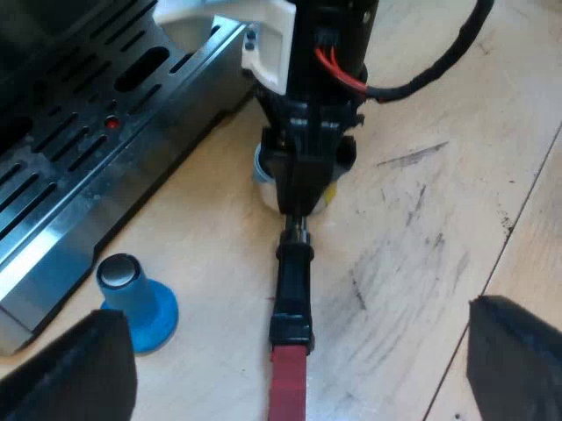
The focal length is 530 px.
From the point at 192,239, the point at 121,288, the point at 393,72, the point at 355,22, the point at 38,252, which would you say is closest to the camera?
the point at 355,22

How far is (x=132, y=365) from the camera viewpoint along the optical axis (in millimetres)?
120

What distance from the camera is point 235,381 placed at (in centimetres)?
34.0

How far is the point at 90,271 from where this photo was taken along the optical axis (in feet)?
1.24

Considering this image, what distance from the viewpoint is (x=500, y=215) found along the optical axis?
415 mm

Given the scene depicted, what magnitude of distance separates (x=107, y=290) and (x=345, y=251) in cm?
17.3

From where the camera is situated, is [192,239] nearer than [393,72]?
Yes

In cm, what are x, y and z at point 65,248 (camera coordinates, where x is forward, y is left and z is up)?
(33.9, 14.1, -1.6)

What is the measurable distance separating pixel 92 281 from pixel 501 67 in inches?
16.10

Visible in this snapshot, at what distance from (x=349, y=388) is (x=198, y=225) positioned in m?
0.16

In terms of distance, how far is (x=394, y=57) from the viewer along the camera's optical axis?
512 mm

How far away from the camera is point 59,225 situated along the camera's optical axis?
0.34 metres

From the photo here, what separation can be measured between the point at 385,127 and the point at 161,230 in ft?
0.69

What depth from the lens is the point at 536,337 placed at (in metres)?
0.10

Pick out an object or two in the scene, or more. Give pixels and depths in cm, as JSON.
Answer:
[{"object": "blue tamper", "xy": [138, 303], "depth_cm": 31.7}, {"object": "metal holder", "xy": [291, 290], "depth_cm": 32.8}]

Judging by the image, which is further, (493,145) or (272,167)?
(493,145)

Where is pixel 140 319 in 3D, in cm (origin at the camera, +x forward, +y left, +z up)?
(33.2, 9.1, -6.0)

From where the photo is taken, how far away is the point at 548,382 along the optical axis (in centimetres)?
8.7
